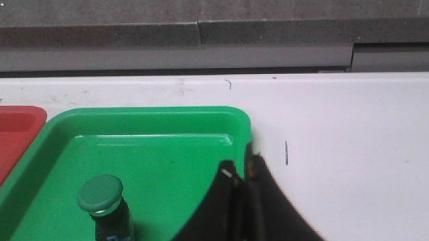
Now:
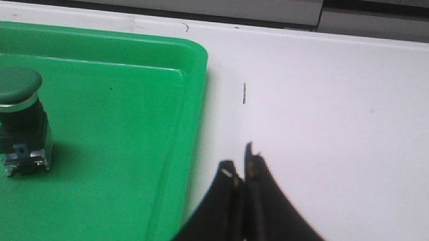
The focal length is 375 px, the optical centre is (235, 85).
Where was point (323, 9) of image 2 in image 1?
[354, 51]
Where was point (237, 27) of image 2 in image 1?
[274, 78]
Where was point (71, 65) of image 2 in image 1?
[137, 140]
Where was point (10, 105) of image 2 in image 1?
[103, 210]
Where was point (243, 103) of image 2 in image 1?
[286, 164]
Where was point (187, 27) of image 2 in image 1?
[230, 83]
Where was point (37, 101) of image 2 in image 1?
[121, 200]
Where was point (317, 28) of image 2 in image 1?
[350, 68]
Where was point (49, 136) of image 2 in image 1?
[131, 221]
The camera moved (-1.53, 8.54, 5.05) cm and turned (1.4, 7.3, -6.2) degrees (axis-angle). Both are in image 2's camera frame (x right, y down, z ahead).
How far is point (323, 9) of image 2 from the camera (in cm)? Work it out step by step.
In image 1: (354, 51)
Lens distortion: small
With the camera's turn undone = (354, 51) rotated by (-1.4, -7.3, 6.2) degrees = (305, 71)
Parallax in y = 71 - 9 = 62 px
Pixels from centre = 71 - 85 = -14 px
Depth = (focal length · move down - pixels from centre · move ahead) / parallax = (375 · 8.54 - (-14) · 5.05) / 62 = (3202.5 - (-70.7)) / 62 = 3273.2 / 62 = 52.8 cm
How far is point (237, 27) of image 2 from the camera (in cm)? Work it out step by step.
In image 1: (274, 78)
Lens distortion: small
With the camera's turn undone = (274, 78) rotated by (-1.4, -7.3, 6.2) degrees = (226, 89)
Parallax in y = 89 - 27 = 62 px
Pixels from centre = 89 - 85 = 4 px
Depth = (focal length · move down - pixels from centre · move ahead) / parallax = (375 · 8.54 - 4 · 5.05) / 62 = (3202.5 - 20.2) / 62 = 3182.3 / 62 = 51.3 cm
